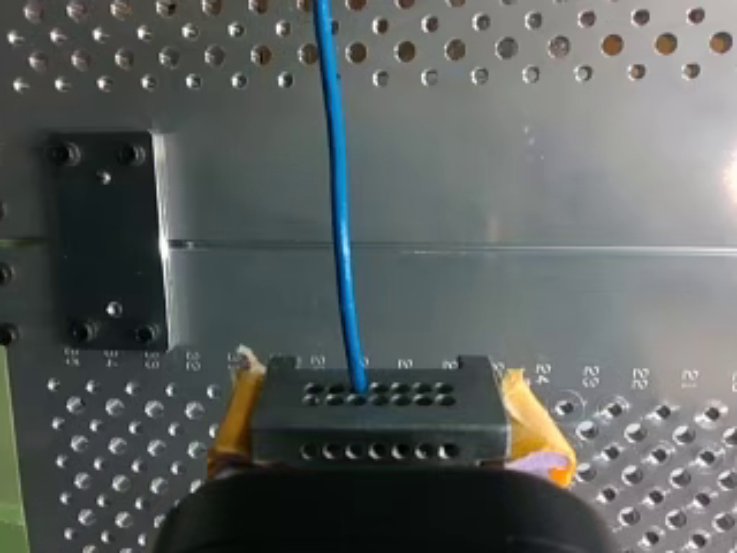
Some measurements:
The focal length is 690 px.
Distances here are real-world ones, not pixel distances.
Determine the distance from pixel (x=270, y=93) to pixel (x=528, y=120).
4.2 inches
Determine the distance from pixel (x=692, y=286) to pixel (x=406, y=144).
5.2 inches
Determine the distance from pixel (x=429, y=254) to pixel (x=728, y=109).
5.1 inches
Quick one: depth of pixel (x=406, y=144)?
11.4 inches
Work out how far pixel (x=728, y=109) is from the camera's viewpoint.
10.7 inches
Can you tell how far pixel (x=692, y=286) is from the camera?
11.3 inches
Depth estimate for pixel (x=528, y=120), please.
11.1 inches
